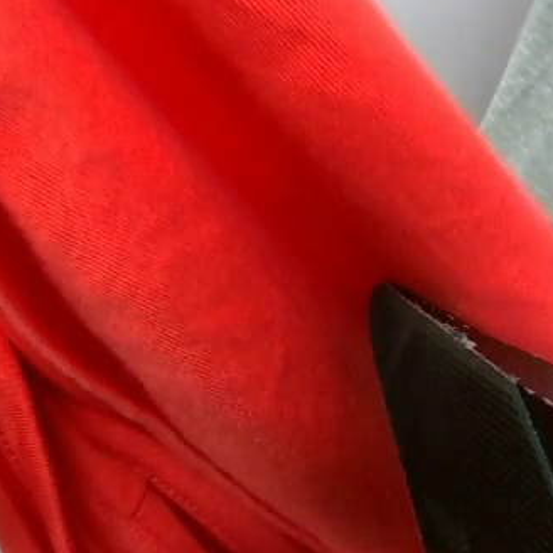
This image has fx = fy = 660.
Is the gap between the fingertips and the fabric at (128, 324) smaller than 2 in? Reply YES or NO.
YES
